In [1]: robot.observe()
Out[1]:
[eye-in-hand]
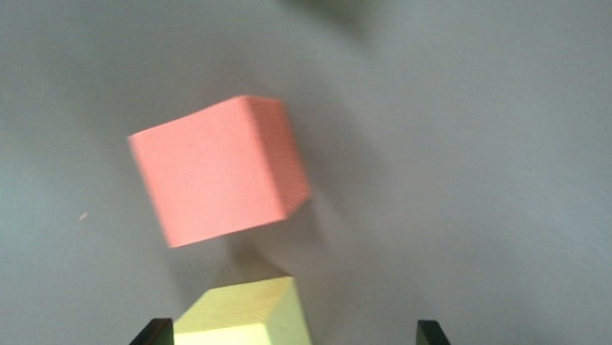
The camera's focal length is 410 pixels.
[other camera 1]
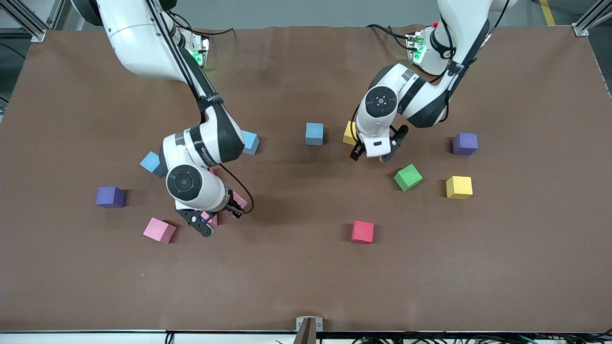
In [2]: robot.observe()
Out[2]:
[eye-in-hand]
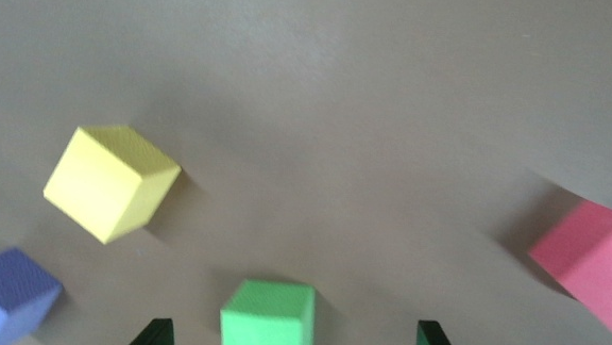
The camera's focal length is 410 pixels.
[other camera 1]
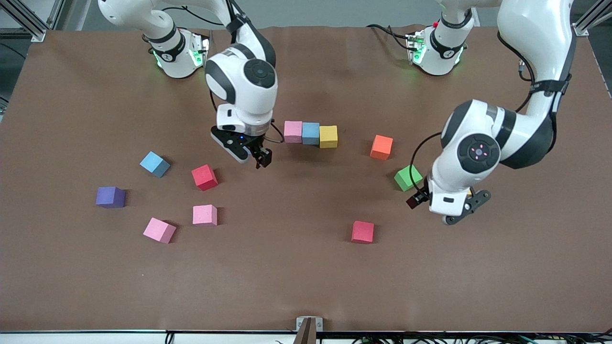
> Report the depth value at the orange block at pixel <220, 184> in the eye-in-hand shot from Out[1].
0.195 metres.
